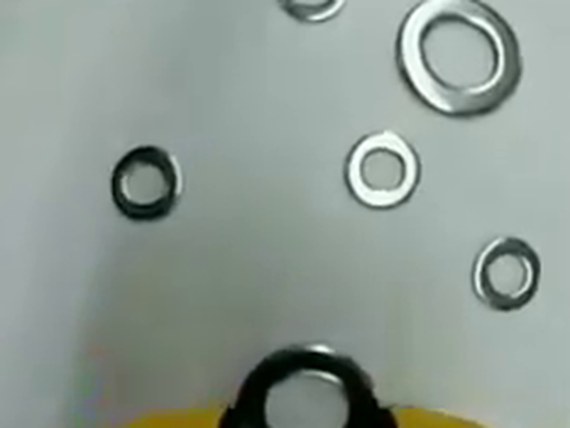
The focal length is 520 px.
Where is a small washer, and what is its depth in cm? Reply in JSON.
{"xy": [382, 143], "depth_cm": 13.0}
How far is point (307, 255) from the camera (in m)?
0.127
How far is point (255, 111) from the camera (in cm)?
13.3
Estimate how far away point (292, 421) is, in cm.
12.1
